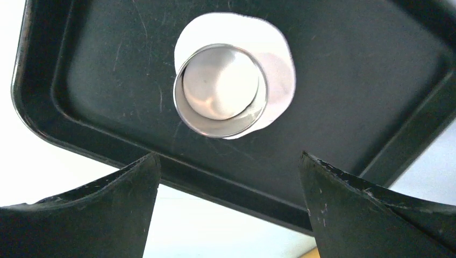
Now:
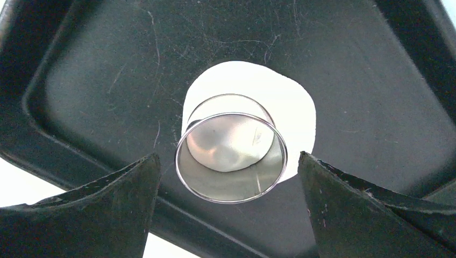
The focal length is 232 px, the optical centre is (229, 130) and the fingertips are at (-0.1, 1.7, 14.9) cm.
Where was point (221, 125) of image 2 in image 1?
[209, 74]
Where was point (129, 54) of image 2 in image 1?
[122, 32]
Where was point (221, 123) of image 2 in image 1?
[208, 72]
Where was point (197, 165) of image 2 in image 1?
[202, 118]
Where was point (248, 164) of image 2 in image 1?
[243, 107]
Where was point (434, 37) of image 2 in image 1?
out of view
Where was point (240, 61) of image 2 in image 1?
[209, 13]
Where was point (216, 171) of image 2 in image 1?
[219, 120]
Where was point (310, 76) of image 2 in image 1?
[272, 11]
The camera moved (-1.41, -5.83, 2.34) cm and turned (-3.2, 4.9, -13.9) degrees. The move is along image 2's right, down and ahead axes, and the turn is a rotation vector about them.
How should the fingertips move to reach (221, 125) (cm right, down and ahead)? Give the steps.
In image 1: (209, 74)
Lens distortion: small
Without the rotation = (209, 74) rotated by (3.2, -4.9, 13.9) degrees = (205, 54)
Shift in y = 54 − 125 = -71 px
Pixels from centre = 54 − 130 = -76 px
Depth = (focal length × move down − pixels from centre × move ahead) / shift = (232 × (-5.83) − (-76) × 2.34) / (-71) = (-1352.56 − (-177.84)) / (-71) = -1174.72 / (-71) = 16.5 cm
Right of the camera = (x − centre x) × depth / focal length = (221 − 229) × 16.5 / 232 = -0.6 cm
Down from the camera = (y − centre y) × depth / focal length = (125 − 130) × 16.5 / 232 = -0.4 cm
From the fingertips = (right, down, depth) − fingertips = (-0.6, -0.4, 16.5) − (-0.1, 1.7, 14.9) = (-0.5, -2.1, 1.6) cm
Between the fingers? no
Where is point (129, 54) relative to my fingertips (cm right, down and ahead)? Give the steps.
In image 1: (122, 32)
Lens distortion: small
Without the rotation = (122, 32) rotated by (3.2, -4.9, 13.9) degrees = (124, -15)
Shift in y = -15 − 54 = -69 px
Pixels from centre = -15 − 130 = -145 px
Depth = (focal length × move down − pixels from centre × move ahead) / shift = (232 × (-5.83) − (-145) × 2.34) / (-69) = (-1352.56 − (-339.3)) / (-69) = -1013.26 / (-69) = 14.7 cm
Right of the camera = (x − centre x) × depth / focal length = (129 − 229) × 14.7 / 232 = -6.3 cm
Down from the camera = (y − centre y) × depth / focal length = (54 − 130) × 14.7 / 232 = -4.8 cm
From the fingertips = (right, down, depth) − fingertips = (-6.3, -4.8, 14.7) − (-0.1, 1.7, 14.9) = (-6.2, -6.5, -0.2) cm
Between the fingers? no
